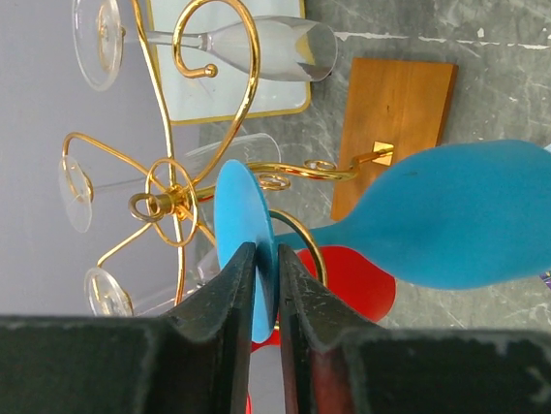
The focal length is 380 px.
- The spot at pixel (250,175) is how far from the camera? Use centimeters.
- 14.6 cm.
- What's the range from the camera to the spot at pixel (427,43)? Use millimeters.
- 414 mm.
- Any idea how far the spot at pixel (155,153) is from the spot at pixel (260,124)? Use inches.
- 7.8 in.
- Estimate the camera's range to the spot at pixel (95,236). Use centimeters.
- 63.1 cm.
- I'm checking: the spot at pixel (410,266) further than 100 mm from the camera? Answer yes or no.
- Yes.
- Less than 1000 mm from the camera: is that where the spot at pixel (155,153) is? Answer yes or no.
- Yes.
